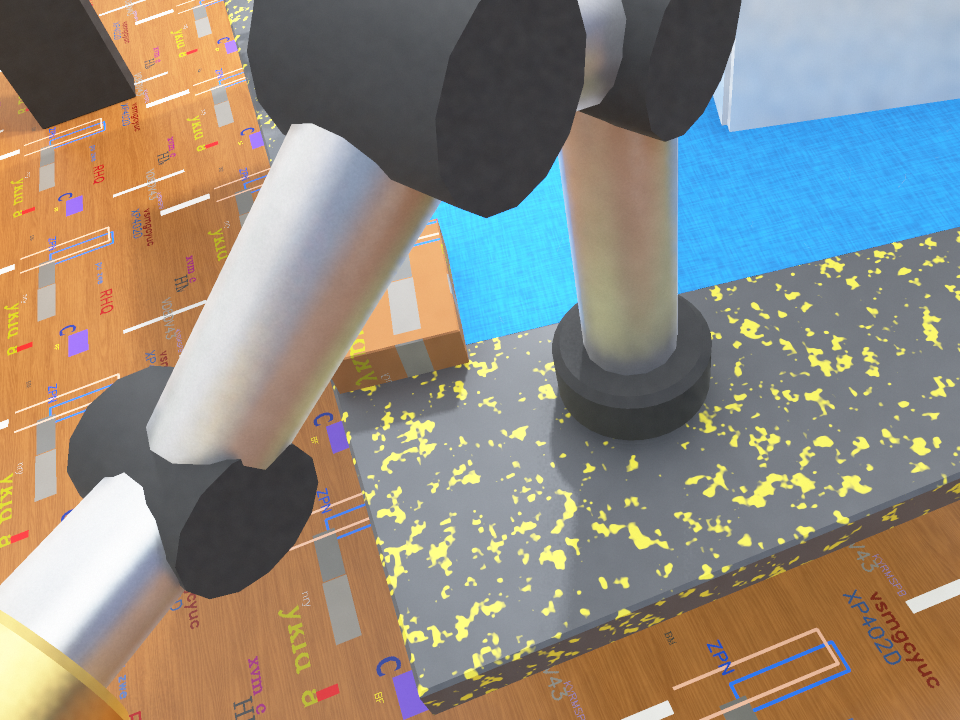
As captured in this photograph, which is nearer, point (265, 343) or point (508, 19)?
point (508, 19)

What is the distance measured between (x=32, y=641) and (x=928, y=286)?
1.365 feet

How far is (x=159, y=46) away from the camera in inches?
77.05

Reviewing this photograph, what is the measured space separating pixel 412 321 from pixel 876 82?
30.9cm

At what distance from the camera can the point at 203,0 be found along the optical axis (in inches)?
80.89

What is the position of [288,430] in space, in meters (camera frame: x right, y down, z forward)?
(-0.059, 0.022, 0.261)

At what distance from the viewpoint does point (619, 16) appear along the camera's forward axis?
0.238 meters

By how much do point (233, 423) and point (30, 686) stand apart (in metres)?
0.084

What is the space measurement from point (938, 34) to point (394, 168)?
0.412 metres

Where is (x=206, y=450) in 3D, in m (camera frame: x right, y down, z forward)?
(-0.083, 0.027, 0.256)

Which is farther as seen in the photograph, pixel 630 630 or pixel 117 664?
pixel 630 630

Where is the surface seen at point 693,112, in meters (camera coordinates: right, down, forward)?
(0.069, -0.080, 0.275)

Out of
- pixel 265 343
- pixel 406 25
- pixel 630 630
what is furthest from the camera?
pixel 630 630

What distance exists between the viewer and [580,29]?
20.4 centimetres

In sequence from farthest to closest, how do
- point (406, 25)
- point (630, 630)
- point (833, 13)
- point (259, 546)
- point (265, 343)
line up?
point (833, 13) > point (630, 630) > point (259, 546) > point (265, 343) > point (406, 25)

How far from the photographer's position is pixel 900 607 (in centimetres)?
92.0

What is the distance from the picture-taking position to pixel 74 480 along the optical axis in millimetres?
286

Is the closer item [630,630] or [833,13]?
[630,630]

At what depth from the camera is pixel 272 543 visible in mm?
290

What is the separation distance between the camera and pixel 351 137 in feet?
0.649

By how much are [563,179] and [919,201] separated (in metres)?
0.256

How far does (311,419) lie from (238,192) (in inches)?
22.40

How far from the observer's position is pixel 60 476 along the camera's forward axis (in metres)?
1.241
